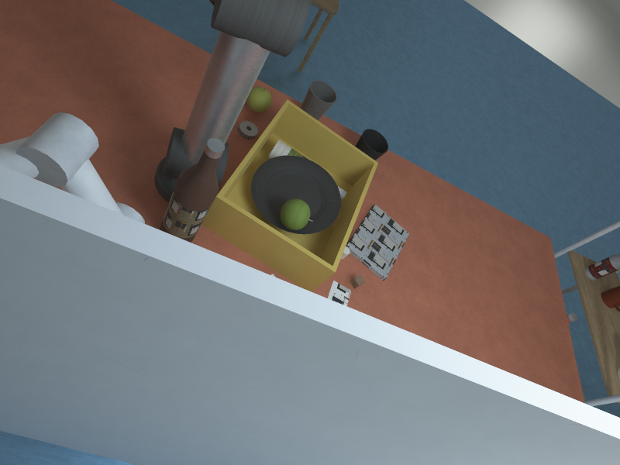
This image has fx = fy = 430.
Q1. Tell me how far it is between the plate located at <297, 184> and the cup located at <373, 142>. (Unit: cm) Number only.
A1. 34.2

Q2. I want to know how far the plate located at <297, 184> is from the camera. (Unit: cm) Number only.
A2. 110.5

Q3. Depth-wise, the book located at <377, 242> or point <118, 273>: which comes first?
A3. point <118, 273>

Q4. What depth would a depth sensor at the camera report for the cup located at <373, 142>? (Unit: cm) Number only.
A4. 131.2

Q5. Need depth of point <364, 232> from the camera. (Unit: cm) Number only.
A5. 118.1

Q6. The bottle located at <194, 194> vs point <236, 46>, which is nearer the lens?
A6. point <236, 46>

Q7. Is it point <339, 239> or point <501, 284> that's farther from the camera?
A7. point <501, 284>

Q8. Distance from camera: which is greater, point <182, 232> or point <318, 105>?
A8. point <318, 105>

